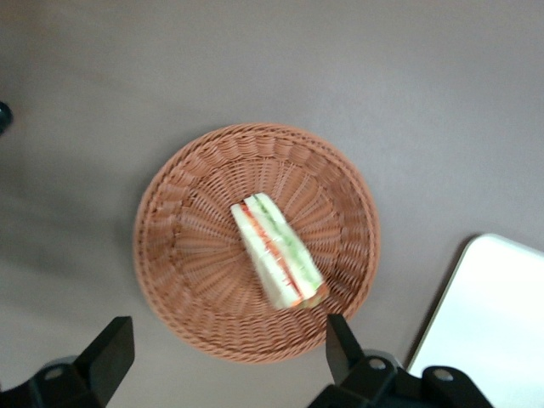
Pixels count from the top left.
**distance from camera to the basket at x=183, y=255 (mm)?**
approximately 424 millimetres

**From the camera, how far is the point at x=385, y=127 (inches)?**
approximately 17.2 inches

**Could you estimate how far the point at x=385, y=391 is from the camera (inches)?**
approximately 3.6 inches

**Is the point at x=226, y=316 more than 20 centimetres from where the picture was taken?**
yes

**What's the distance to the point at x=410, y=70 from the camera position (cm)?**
approximately 42.9 centimetres

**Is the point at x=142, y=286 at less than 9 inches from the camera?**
no

